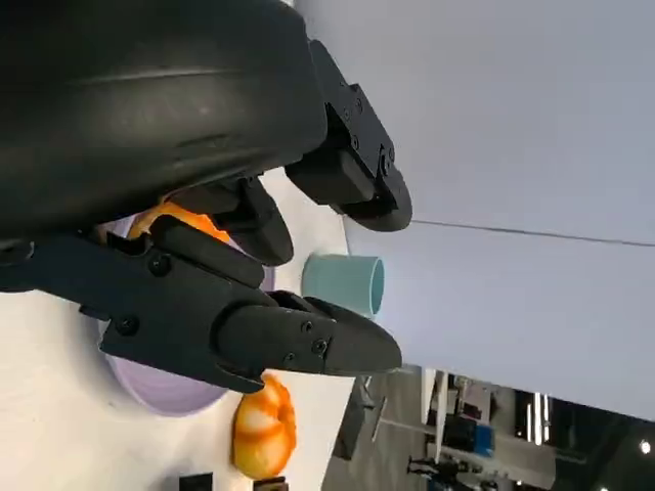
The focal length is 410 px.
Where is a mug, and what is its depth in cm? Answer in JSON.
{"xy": [348, 284], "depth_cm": 50.9}
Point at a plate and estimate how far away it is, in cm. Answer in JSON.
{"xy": [163, 389], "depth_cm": 29.9}
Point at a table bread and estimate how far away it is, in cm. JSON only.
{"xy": [263, 440], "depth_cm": 39.4}
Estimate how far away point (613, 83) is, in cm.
39.4
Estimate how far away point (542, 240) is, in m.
0.53
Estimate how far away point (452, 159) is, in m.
0.52
